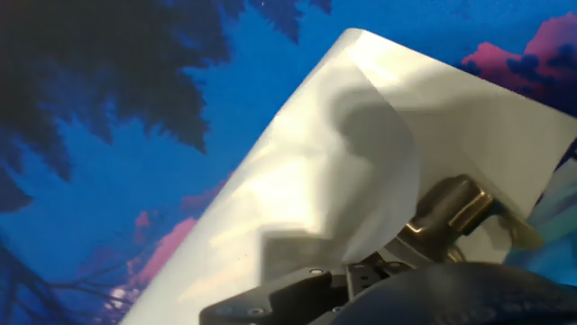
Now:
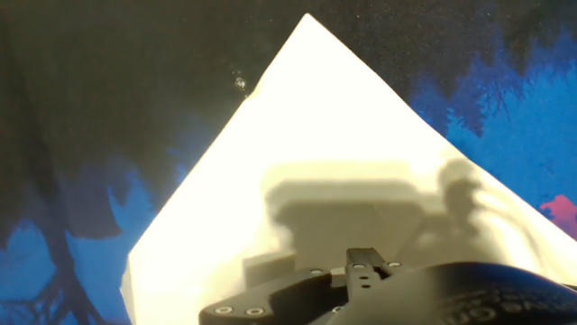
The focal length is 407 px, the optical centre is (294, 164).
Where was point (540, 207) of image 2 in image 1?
[462, 62]
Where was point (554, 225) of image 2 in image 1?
[484, 79]
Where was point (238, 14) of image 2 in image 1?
out of view
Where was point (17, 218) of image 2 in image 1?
out of view
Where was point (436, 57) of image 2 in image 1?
out of view
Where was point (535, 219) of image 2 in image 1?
[458, 79]
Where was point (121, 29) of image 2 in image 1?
out of view
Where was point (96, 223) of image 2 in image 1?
[4, 196]
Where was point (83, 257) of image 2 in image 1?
[6, 230]
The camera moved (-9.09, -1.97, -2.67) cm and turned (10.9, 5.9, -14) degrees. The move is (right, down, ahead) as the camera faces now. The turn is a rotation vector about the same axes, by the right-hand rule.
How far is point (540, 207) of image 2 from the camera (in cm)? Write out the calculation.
In image 1: (462, 62)
Lens distortion: small
Without the rotation = (462, 62) rotated by (-10.9, -5.9, 14) degrees = (422, 179)
Shift in x = 422 - 540 = -118 px
Pixels from centre = 422 - 294 = 128 px
Depth = (focal length * move right - pixels from centre * move ahead) / shift = (407 * (-9.09) - 128 * (-2.67)) / (-118) = (-3699.63 - (-341.76)) / (-118) = -3357.87 / (-118) = 28.5 cm
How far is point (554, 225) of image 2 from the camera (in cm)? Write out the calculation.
In image 1: (484, 79)
Lens distortion: small
Without the rotation = (484, 79) rotated by (-10.9, -5.9, 14) degrees = (438, 200)
Shift in x = 438 - 554 = -116 px
Pixels from centre = 438 - 294 = 144 px
Depth = (focal length * move right - pixels from centre * move ahead) / shift = (407 * (-9.09) - 144 * (-2.67)) / (-116) = (-3699.63 - (-384.48)) / (-116) = -3315.15 / (-116) = 28.6 cm
